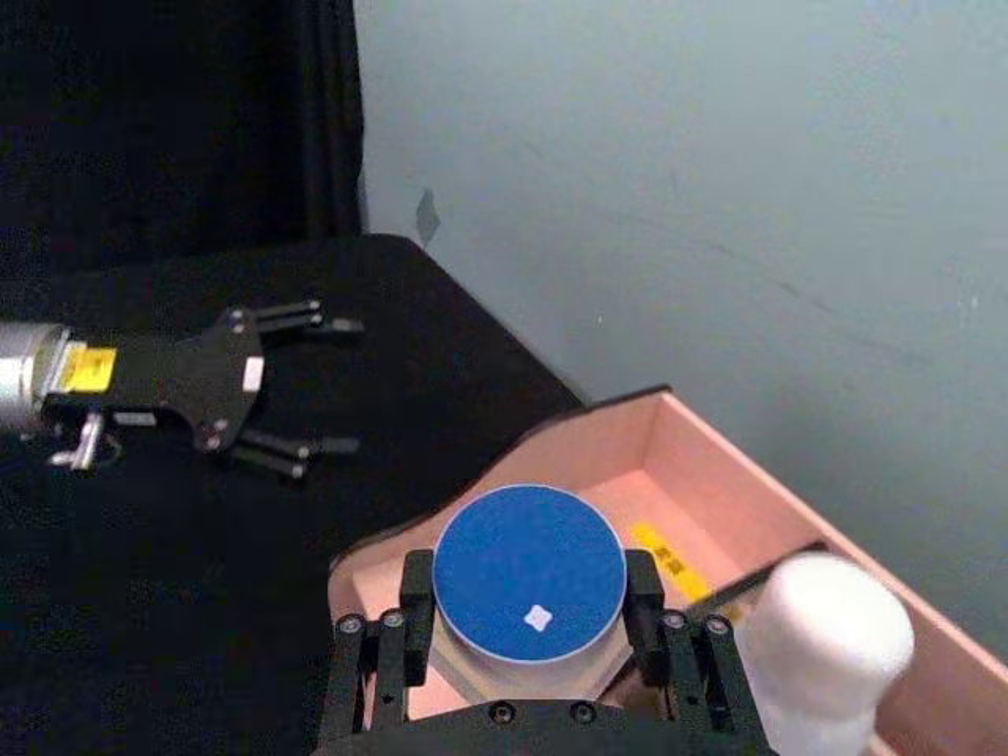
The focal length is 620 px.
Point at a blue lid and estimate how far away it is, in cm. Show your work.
Pixel: (529, 566)
Edges: (433, 574), (624, 574)
Size in the image = 624 − 433 = 191 px
Physical size ≈ 4.5 cm
Depth = focal length × physical size ÷ size in the image = 620 × 4.5 ÷ 191 = 14.6 cm
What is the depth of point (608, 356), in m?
0.514
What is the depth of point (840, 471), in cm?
35.1
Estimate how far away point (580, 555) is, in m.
0.150
